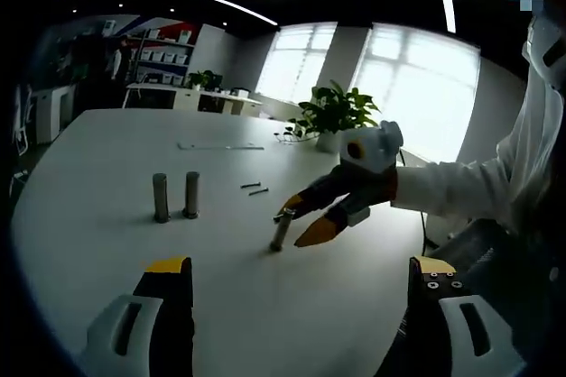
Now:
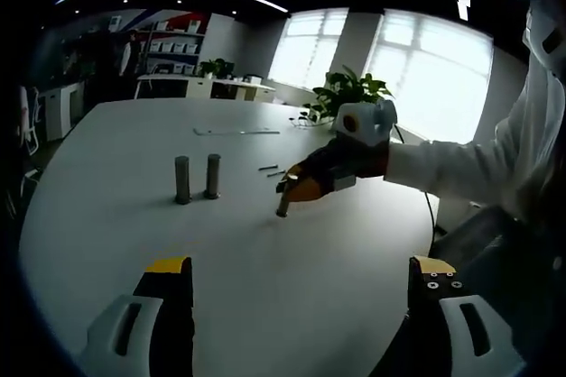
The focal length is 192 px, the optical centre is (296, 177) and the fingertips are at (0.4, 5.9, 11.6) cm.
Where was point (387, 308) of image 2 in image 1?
[381, 325]
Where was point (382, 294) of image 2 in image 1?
[374, 313]
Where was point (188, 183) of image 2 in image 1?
[166, 202]
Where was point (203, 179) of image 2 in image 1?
[182, 198]
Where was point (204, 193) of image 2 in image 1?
[183, 212]
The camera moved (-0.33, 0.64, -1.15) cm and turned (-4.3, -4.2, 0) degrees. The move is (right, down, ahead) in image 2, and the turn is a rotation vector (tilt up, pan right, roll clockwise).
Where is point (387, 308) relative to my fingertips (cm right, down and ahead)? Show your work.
In image 1: (381, 325)
Lens distortion: too large to triangulate
Estimated depth: about 17.3 cm
Right of the camera: about 11.0 cm
Down from the camera: about 15.9 cm
Offset = (right, down, depth) - fingertips = (11.0, 15.9, 17.3) - (0.4, 5.9, 11.6) = (10.6, 10.0, 5.7) cm
Between the fingers? no
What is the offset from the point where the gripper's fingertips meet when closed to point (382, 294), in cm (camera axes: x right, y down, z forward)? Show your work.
In image 1: (374, 313)
Lens distortion: too large to triangulate
Estimated depth: about 19.1 cm
Right of the camera: about 10.8 cm
Down from the camera: about 14.8 cm
Offset = (right, down, depth) - fingertips = (10.8, 14.8, 19.1) - (0.4, 5.9, 11.6) = (10.4, 8.9, 7.5) cm
Between the fingers? no
